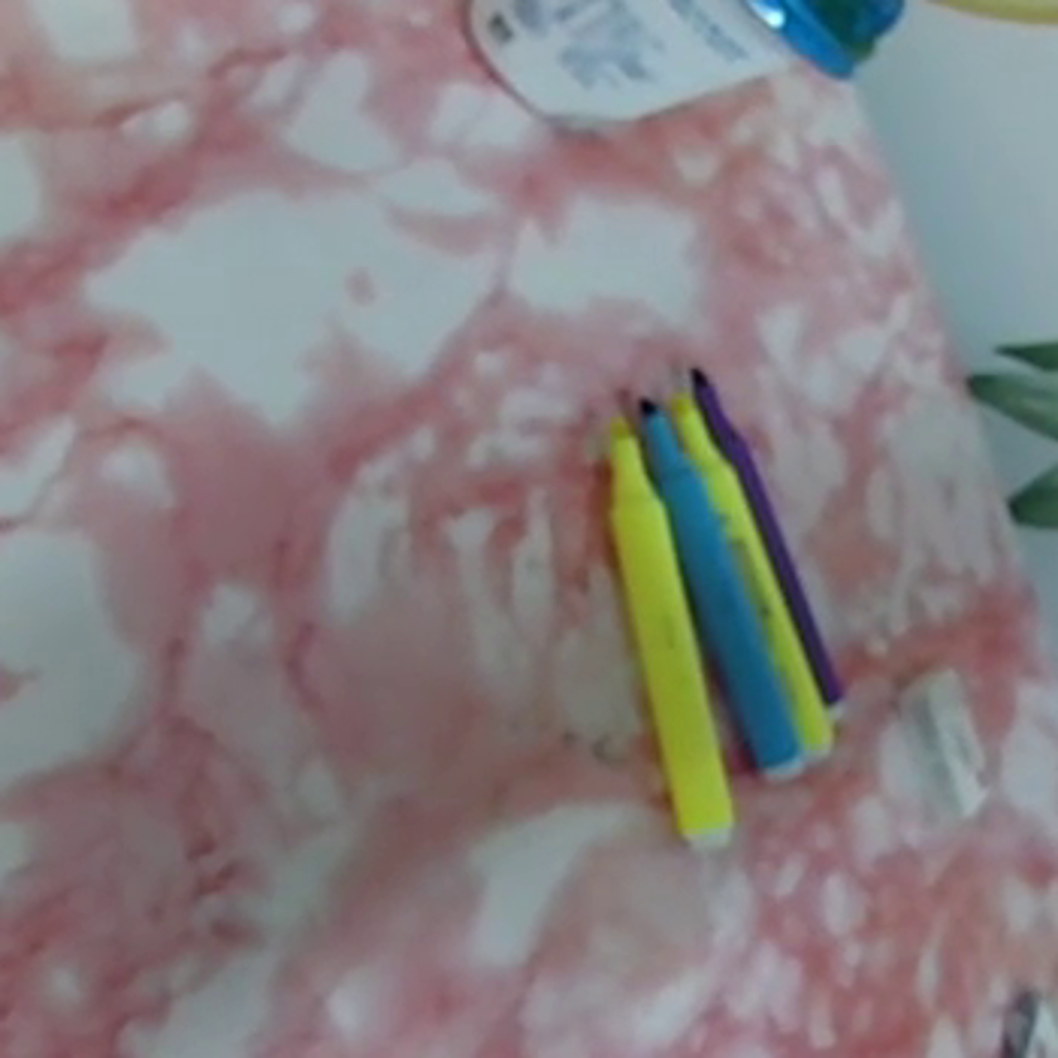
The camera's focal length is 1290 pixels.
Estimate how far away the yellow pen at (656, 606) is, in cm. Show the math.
Actual span ≈ 12.2 cm
Opposite edges: (613, 425), (714, 846)
Span in pixels = √((714 − 613)² + (846 − 425)²) = 433 px
Distance from the camera = focal length × actual span ÷ span in pixels = 1290 × 12.2 ÷ 433 = 36.3 cm
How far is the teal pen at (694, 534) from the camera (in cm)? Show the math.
Actual span ≈ 12.0 cm
Opposite edges: (644, 402), (785, 772)
Span in pixels = √((785 − 644)² + (772 − 402)²) = 396 px
Distance from the camera = focal length × actual span ÷ span in pixels = 1290 × 12.0 ÷ 396 = 39.1 cm
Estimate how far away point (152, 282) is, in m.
0.251
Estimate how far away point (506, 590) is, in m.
0.325
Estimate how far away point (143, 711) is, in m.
0.233
